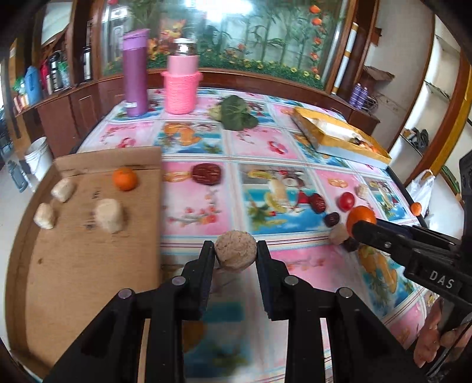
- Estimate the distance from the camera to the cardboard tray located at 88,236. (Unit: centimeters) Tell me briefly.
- That's 15.6 cm.
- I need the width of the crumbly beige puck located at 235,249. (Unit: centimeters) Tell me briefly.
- Approximately 2.6 cm.
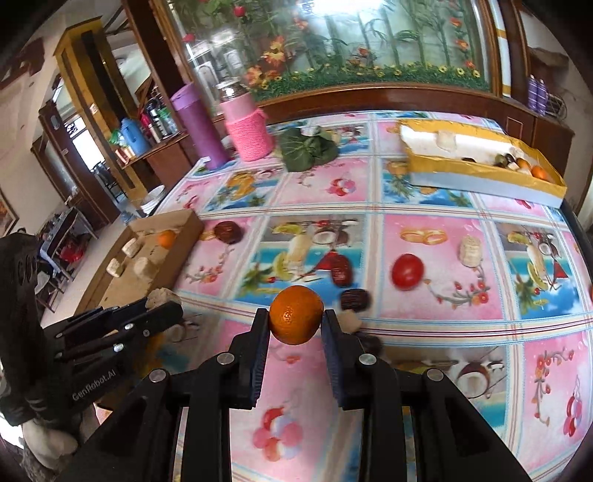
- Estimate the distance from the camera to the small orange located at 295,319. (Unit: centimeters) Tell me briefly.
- That's 10.8 cm.
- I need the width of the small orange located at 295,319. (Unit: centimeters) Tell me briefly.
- Approximately 2.7 cm.
